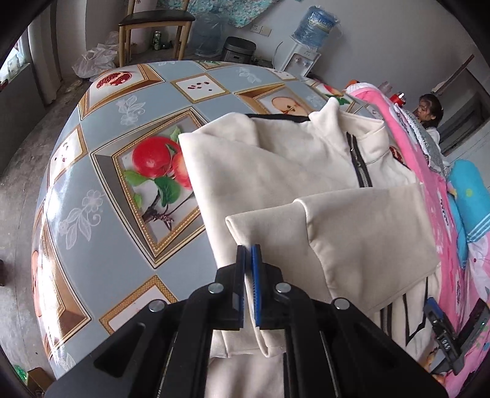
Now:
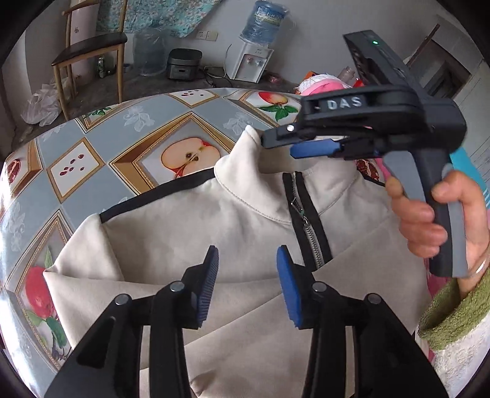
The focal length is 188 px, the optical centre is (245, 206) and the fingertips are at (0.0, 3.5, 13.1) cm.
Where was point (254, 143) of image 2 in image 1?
[337, 108]
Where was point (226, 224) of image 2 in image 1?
[317, 147]
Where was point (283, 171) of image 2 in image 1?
[347, 132]
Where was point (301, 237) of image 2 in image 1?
[357, 171]
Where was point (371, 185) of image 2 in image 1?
[397, 162]
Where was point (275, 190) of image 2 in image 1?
[344, 139]
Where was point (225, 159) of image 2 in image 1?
[316, 113]
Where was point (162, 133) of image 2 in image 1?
[269, 88]
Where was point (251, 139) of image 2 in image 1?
[336, 105]
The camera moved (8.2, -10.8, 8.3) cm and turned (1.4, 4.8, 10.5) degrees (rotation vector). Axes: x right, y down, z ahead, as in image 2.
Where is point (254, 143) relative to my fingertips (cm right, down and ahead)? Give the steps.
Match in image 1: (337, 108)
Lens distortion: too large to triangulate
Depth ≈ 16.2 cm
Right of the camera ≈ 0.8 cm
Down from the camera ≈ -5.7 cm
From the fingertips = (right, down, depth) - fingertips = (0.8, -5.7, 16.2) - (0.0, 3.5, 13.1) = (0.8, -9.2, 3.1) cm
Between the fingers? no
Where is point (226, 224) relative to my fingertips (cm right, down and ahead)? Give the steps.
Match in image 1: (317, 147)
Lens distortion: too large to triangulate
Depth ≈ 16.1 cm
Right of the camera = (x - centre x) × depth / focal length = (226 - 245) × 16.1 / 188 = -1.6 cm
Down from the camera = (y - centre y) × depth / focal length = (224 - 206) × 16.1 / 188 = 1.5 cm
From the fingertips = (right, down, depth) - fingertips = (-1.6, 1.5, 16.1) - (0.0, 3.5, 13.1) = (-1.6, -2.0, 3.0) cm
Between the fingers? no
